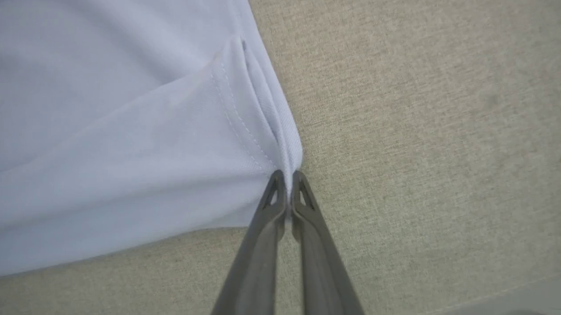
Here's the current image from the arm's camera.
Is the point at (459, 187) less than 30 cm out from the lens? yes
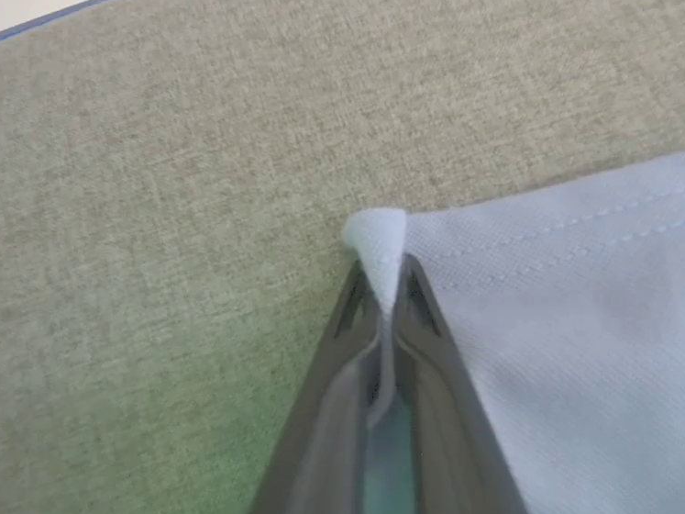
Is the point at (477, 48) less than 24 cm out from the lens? yes
